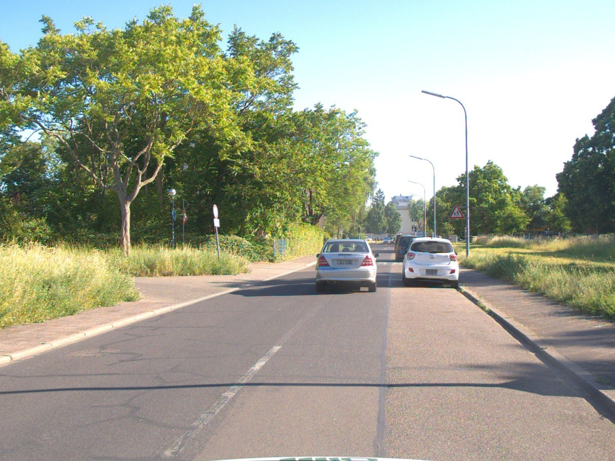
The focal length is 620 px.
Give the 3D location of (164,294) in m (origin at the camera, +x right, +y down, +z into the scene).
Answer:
(-4.37, 1.85, 18.90)

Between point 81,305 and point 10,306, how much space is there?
2022 millimetres

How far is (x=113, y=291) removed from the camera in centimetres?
1474

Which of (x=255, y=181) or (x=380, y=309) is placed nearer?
(x=380, y=309)

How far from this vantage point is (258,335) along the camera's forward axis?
32.4ft

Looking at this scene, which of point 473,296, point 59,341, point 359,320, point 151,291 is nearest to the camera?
point 59,341

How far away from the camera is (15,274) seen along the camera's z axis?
38.7ft

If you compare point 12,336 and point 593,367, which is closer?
point 593,367

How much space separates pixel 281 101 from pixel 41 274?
25.4m

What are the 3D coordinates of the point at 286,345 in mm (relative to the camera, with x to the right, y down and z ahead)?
(-297, 1559, 8784)

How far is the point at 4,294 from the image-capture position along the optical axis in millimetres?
11025

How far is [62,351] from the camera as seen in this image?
9141 millimetres

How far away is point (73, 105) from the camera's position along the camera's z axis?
99.2 ft

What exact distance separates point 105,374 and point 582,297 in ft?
29.8

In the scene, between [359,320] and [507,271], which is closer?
[359,320]

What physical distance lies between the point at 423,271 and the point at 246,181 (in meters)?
18.9

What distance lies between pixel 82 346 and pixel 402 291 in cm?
1079

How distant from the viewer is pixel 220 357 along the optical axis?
26.6ft

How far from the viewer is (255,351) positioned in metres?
8.43

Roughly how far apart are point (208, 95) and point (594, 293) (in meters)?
19.7

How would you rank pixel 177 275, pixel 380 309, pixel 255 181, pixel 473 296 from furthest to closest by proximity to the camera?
pixel 255 181 > pixel 177 275 > pixel 473 296 > pixel 380 309

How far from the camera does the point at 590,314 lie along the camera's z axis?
11.6m

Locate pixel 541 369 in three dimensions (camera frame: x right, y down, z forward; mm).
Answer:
(2776, 1569, 7424)
